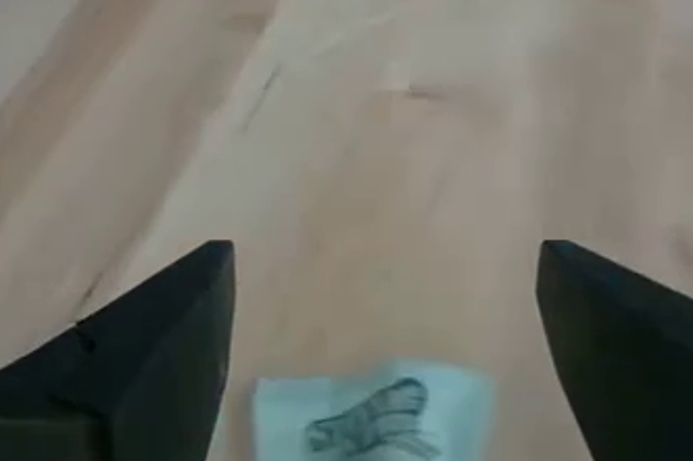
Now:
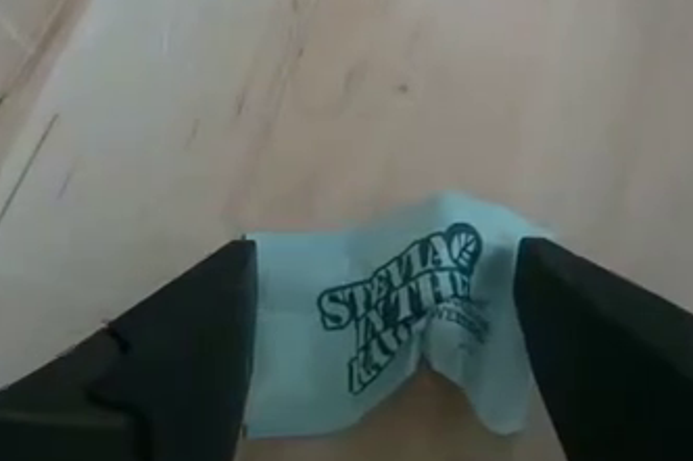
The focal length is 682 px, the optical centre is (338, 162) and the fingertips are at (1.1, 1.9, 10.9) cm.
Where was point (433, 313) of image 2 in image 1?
[388, 442]
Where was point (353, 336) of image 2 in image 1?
[332, 456]
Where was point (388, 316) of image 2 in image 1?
[357, 442]
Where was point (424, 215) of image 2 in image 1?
[385, 374]
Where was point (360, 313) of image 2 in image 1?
[337, 440]
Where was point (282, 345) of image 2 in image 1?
[278, 460]
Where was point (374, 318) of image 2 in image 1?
[347, 443]
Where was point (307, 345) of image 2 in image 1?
out of view
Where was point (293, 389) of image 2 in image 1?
out of view
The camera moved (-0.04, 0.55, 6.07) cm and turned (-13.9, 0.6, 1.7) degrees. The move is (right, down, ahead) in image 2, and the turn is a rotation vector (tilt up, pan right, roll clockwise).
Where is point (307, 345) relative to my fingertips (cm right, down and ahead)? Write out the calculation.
Match in image 1: out of view, so can't triangulate
Depth by eye ~ 10.2 cm
Right of the camera = (x - centre x) * depth / focal length = (307 - 338) * 10.2 / 682 = -0.5 cm
Down from the camera = (y - centre y) * depth / focal length = (345 - 162) * 10.2 / 682 = 2.7 cm
Offset = (right, down, depth) - fingertips = (-0.5, 2.7, 10.2) - (1.1, 1.9, 10.9) = (-1.6, 0.8, -0.7) cm
If I closed now, would that point be between the fingertips? yes
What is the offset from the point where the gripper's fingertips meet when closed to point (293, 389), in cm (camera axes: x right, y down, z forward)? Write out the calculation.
Match in image 1: out of view, so can't triangulate
Depth by eye ~ 10.0 cm
Right of the camera = (x - centre x) * depth / focal length = (293 - 338) * 10.0 / 682 = -0.7 cm
Down from the camera = (y - centre y) * depth / focal length = (389 - 162) * 10.0 / 682 = 3.3 cm
Offset = (right, down, depth) - fingertips = (-0.7, 3.3, 10.0) - (1.1, 1.9, 10.9) = (-1.8, 1.4, -0.9) cm
If I closed now, would that point be between the fingertips? maybe
